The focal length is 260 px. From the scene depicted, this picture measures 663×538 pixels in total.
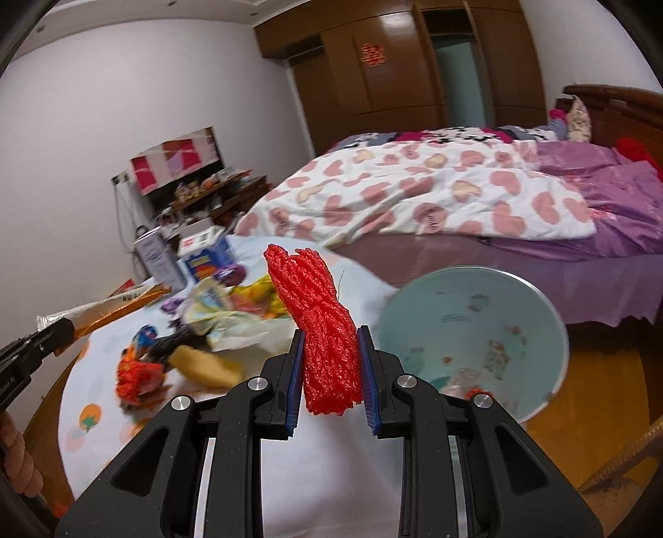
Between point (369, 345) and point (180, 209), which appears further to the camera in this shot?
point (180, 209)

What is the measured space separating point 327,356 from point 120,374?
0.276 meters

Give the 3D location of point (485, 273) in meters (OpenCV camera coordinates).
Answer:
(0.209, 0.003, 0.295)

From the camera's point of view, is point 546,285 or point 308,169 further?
point 308,169

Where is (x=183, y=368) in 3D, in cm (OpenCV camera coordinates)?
(-15.4, 10.3, 22.8)

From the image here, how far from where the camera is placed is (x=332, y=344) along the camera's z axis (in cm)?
11.0

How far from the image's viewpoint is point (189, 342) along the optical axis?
28.2cm

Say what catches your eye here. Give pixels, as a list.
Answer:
- bunched red foam mesh sleeve [319,331]

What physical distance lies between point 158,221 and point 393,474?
2.178 metres

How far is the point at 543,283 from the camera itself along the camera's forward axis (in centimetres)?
57.0

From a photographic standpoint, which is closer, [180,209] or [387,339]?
[387,339]

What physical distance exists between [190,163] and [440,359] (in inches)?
96.93

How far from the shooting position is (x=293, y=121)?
3576mm

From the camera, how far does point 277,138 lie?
3.281 m

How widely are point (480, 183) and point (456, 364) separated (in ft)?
1.957

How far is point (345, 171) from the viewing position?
1111 mm

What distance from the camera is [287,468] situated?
0.149 metres

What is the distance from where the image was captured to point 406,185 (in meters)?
0.766
